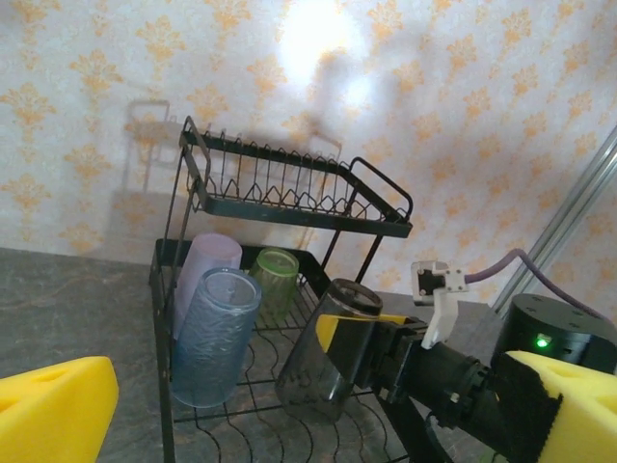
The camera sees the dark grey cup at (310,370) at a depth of 39 centimetres.
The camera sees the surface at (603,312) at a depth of 74 centimetres.
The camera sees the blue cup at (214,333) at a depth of 36 centimetres.
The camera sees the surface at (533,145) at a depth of 72 centimetres.
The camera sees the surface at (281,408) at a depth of 45 centimetres.
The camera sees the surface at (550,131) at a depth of 71 centimetres.
